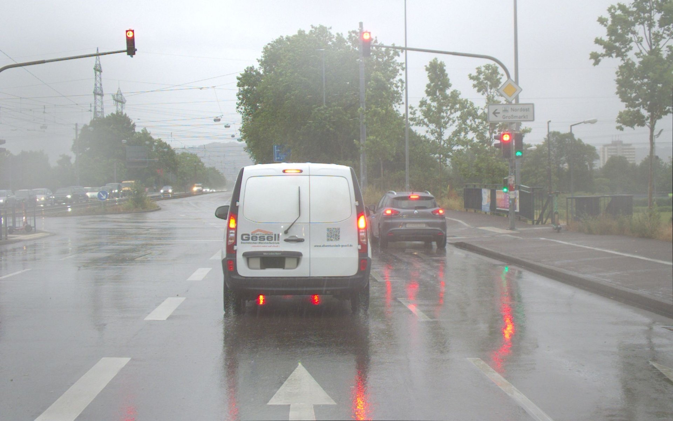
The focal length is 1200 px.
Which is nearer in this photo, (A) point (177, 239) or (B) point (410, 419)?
(B) point (410, 419)

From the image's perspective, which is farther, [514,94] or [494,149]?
[494,149]

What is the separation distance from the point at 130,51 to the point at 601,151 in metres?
15.7

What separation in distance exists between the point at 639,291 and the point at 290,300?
17.3 ft

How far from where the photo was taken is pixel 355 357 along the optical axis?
13.7 meters

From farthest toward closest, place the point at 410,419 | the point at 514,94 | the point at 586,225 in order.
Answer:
the point at 514,94
the point at 586,225
the point at 410,419

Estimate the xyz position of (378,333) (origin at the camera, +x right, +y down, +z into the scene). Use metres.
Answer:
(0.50, 1.43, 13.64)

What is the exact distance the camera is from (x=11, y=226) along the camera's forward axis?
1402 inches

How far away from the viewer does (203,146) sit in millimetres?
13627

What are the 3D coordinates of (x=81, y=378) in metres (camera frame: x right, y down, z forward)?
(-1.98, 1.33, 9.40)

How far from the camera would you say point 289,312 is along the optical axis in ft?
44.8

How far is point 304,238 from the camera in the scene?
13637 millimetres

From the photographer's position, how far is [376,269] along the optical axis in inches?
541

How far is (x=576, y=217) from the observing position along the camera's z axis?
37245 millimetres

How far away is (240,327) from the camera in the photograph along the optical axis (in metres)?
13.6

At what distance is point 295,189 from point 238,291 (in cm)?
131

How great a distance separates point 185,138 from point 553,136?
89.4 feet

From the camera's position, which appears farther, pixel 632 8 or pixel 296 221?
pixel 632 8

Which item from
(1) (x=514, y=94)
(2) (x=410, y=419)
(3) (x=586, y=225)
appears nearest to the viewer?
(2) (x=410, y=419)

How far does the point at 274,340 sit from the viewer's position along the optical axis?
13.6 meters

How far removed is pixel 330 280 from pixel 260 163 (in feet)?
5.11

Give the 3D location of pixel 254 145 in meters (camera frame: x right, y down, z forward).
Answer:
(-0.91, -0.69, 13.70)

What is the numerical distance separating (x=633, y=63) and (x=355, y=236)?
21761 mm
